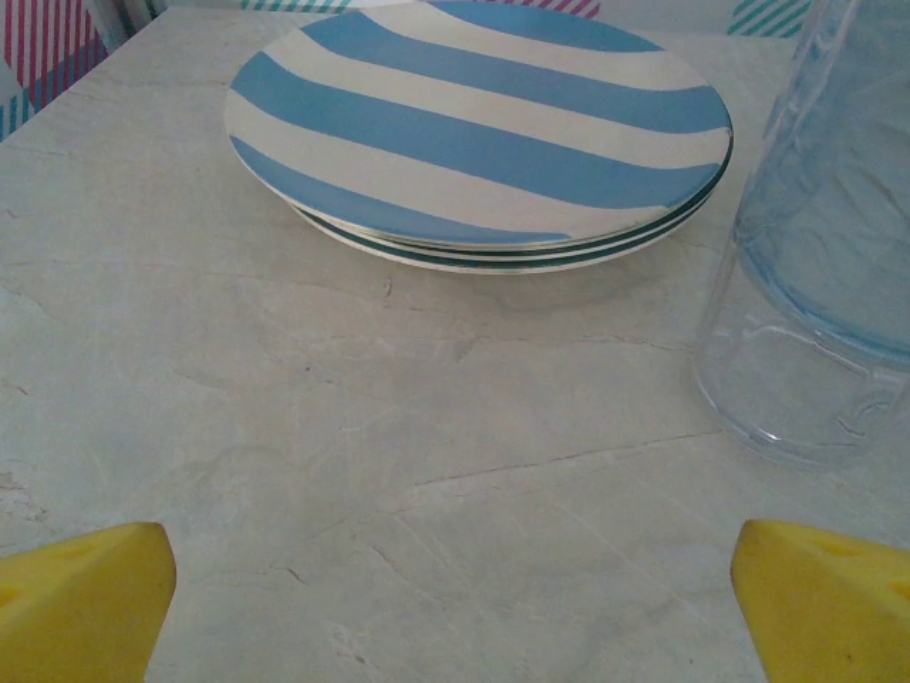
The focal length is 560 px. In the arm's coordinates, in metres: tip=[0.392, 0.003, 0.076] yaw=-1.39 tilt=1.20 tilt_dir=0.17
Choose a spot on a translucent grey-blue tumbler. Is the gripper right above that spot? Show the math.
Translucent grey-blue tumbler: at (831, 242)
Going straight down, the gripper lands at: (447, 646)
Error right in the picture ~ 0.082 m
Error up in the picture ~ 0.057 m
Picture right, in the arm's axes = (cos(yaw), sin(yaw)) = (cos(-1.39), sin(-1.39)) = (0.180, -0.984)
Picture up, in the arm's axes = (-sin(yaw), cos(yaw)) = (0.984, 0.180)
Move = error right * picture right + error up * picture up = 0.082 * (0.180, -0.984) + 0.057 * (0.984, 0.180) = (0.071, -0.070) m
Target = tip + move = (0.392, 0.003) + (0.071, -0.070) = (0.463, -0.067) m
Distance to move = sqrt(0.071**2 + (-0.070)**2) = 0.100 m
Lined up (within 0.02 m)? 0.100 >= 0.02, so no
